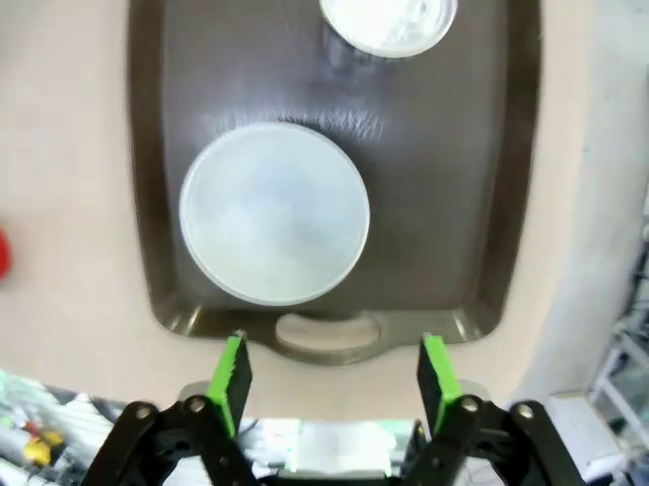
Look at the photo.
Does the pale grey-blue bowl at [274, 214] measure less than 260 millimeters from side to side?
Yes.
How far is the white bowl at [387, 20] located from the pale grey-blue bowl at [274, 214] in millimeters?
161
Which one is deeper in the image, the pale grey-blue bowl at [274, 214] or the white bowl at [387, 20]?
pale grey-blue bowl
